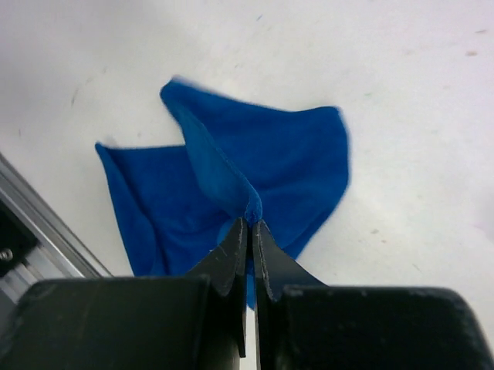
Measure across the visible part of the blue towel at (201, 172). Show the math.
Physical size: about 28.3 cm
Edges: (109, 186), (347, 151)
Apparent size = sqrt((347 - 109)^2 + (186 - 151)^2) = 241 px
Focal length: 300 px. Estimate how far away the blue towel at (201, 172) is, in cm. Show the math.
Depth = focal length * physical size / apparent size = 300 * 28.3 / 241 = 35.2 cm
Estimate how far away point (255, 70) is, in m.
0.360
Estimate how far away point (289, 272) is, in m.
0.083
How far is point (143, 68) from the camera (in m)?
0.370
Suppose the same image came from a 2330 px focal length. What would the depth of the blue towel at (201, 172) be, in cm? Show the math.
Depth = focal length * physical size / apparent size = 2330 * 28.3 / 241 = 273.6 cm
